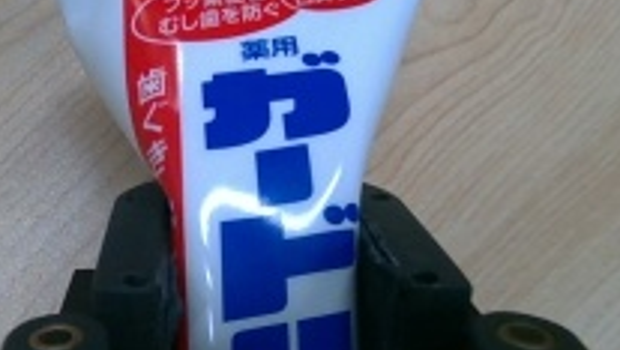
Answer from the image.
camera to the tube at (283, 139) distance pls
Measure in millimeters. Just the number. 87
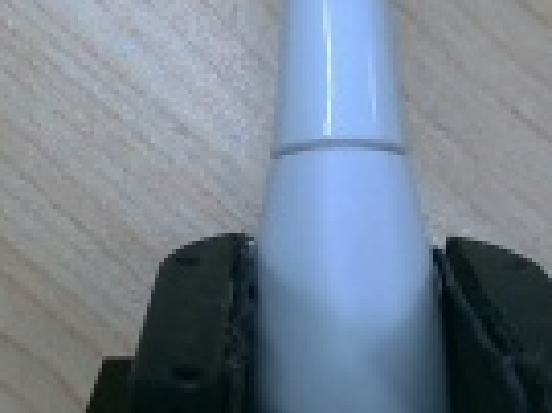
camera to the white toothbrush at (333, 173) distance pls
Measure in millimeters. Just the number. 89
